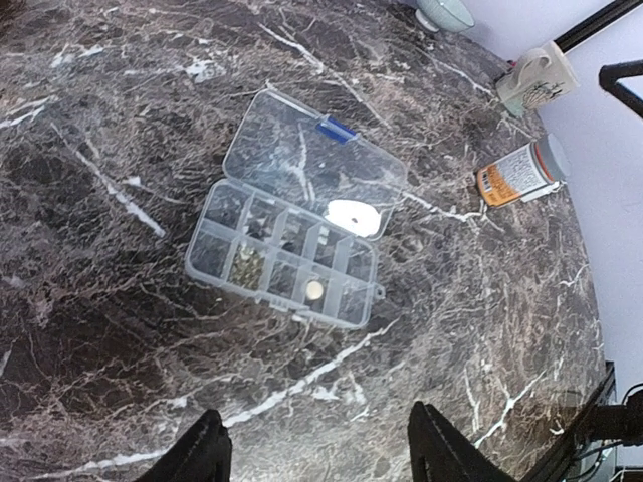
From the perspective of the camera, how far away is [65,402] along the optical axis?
14.5 cm

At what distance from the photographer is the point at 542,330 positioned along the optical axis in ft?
1.24

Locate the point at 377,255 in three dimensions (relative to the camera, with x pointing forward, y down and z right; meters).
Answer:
(0.274, 0.010, 0.052)

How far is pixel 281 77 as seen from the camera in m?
0.28

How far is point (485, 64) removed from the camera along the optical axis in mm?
536

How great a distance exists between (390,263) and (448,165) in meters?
0.16

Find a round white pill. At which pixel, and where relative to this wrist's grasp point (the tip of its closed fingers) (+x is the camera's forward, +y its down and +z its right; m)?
(314, 290), offset (0.144, -0.021, -0.001)

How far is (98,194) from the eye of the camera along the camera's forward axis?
0.19 m

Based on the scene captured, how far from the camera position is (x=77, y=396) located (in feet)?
0.49

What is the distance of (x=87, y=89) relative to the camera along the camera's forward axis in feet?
0.64

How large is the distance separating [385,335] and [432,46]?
43.0cm

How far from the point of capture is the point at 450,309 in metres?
0.30

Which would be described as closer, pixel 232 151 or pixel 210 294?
pixel 210 294

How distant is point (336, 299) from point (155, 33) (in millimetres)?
263

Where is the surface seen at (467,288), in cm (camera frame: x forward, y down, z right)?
(32.0, 4.6, 15.5)

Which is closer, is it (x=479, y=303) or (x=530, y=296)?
(x=479, y=303)

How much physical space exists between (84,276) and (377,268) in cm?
21.0

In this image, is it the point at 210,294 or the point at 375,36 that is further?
the point at 375,36
